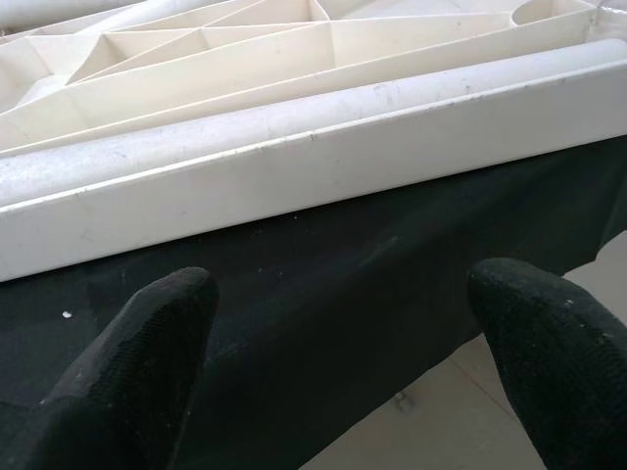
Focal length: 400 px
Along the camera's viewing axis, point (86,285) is 170 millimeters out.
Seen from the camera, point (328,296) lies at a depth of 156 millimeters.
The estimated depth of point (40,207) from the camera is 162 millimeters.
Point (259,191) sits 169 millimeters from the camera.
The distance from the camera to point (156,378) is 68 millimeters.
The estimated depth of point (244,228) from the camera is 181 millimeters.
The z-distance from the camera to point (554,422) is 70 millimeters.
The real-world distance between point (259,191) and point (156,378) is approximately 110 millimeters.
